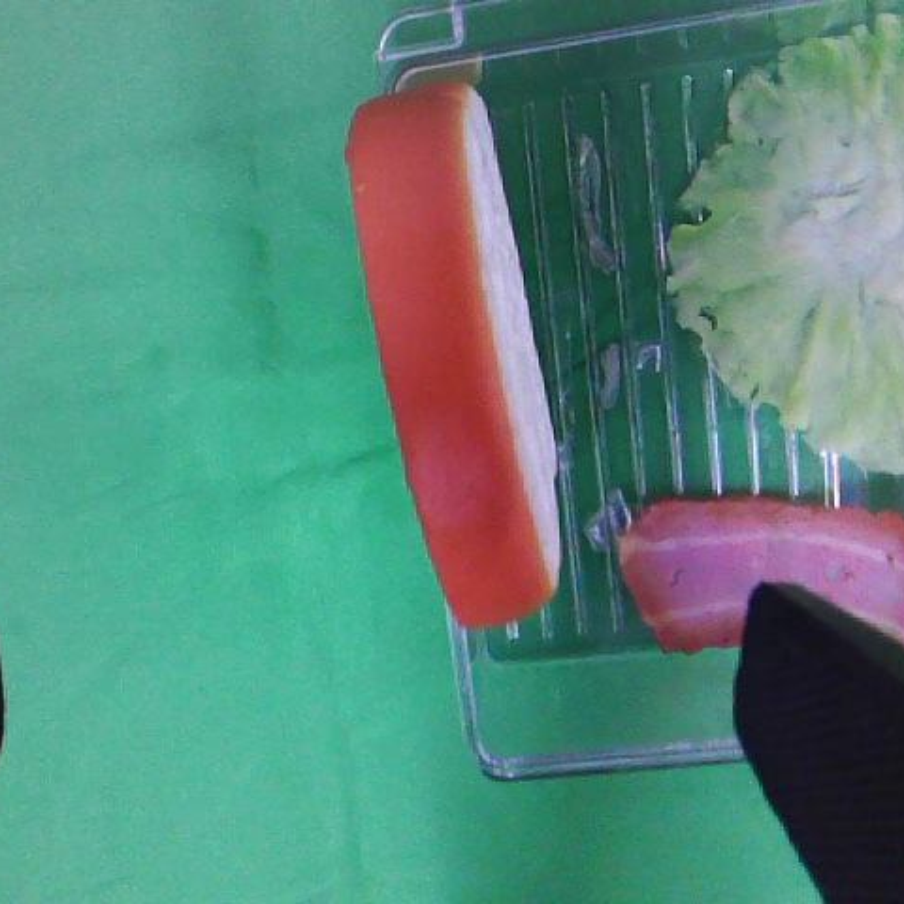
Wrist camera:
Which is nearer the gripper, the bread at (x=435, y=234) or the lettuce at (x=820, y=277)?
The bread is closer.
